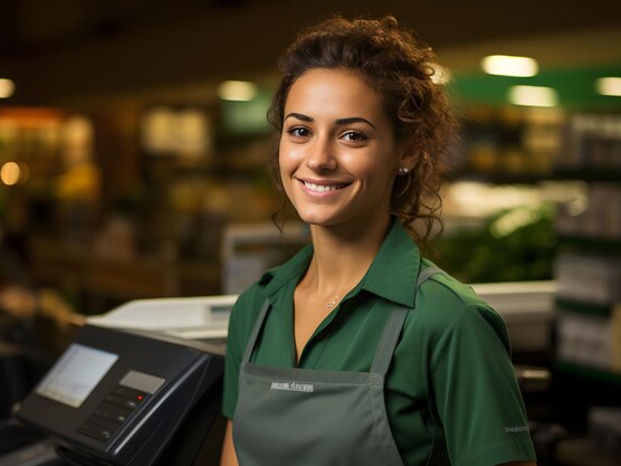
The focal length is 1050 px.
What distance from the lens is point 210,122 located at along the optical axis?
40.0 feet

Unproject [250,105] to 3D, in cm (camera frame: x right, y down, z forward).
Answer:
(-68, -145, 1197)

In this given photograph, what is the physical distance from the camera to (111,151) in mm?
12732

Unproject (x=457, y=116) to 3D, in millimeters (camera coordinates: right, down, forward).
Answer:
(258, -204, 1845)

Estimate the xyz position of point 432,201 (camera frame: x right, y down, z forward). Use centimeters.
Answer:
(21, -5, 184)

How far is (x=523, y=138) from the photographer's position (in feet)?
37.6

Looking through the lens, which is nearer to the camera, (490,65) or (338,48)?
(338,48)

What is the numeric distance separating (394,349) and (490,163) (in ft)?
31.1

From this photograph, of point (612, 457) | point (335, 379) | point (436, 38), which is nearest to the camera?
point (335, 379)

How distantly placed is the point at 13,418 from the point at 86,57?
28.7ft

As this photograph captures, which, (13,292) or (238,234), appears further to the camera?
(13,292)

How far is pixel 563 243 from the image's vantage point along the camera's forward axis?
18.1ft

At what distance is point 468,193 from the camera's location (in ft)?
33.9

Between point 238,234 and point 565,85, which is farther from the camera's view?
point 565,85

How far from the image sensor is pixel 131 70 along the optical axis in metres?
9.56

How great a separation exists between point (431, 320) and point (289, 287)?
0.34 metres

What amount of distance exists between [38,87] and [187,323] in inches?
374

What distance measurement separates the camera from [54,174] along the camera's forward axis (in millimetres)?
14345

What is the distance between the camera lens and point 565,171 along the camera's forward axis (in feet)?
18.3

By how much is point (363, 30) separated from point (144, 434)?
0.76 metres

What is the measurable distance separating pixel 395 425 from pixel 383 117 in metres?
0.46

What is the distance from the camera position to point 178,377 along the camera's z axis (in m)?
1.81

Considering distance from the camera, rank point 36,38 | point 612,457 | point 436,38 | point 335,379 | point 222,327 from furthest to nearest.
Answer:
point 36,38, point 436,38, point 612,457, point 222,327, point 335,379
